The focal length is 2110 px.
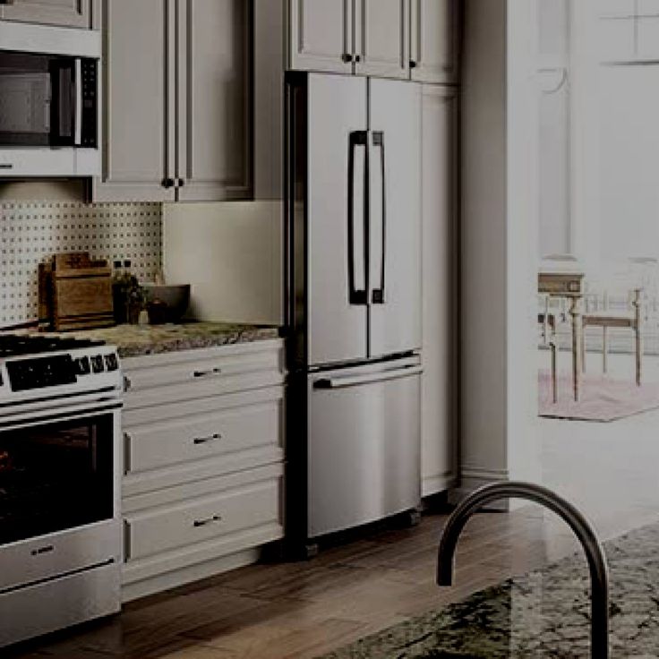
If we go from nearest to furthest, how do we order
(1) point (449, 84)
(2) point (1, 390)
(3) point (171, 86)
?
(2) point (1, 390), (3) point (171, 86), (1) point (449, 84)

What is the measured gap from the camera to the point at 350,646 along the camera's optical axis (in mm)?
2632

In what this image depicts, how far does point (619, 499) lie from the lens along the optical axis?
31.0 ft

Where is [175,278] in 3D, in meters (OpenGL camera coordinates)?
(-0.58, 0.19, -7.99)

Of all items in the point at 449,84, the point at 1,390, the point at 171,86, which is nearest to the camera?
the point at 1,390

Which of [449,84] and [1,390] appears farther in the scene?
[449,84]

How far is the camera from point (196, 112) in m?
7.32

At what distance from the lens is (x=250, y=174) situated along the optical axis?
25.1 ft

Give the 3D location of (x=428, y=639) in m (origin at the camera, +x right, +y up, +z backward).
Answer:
(0.12, -0.39, -2.66)

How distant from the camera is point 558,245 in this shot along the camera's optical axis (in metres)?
16.3

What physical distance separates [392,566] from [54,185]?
1949 millimetres

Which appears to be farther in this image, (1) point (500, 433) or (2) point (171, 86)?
(1) point (500, 433)

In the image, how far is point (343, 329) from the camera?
791 cm

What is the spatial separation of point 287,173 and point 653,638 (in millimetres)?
5102

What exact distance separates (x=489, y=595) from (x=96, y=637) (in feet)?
11.9

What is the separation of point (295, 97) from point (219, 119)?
33cm

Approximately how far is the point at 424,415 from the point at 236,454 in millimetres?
1574

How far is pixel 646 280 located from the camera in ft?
50.5

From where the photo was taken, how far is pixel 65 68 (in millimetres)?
6523

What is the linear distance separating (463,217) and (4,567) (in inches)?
138

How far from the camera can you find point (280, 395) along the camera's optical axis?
767 cm

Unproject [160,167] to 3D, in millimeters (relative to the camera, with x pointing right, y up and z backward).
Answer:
(-571, 547, -7145)

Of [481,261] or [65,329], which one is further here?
[481,261]
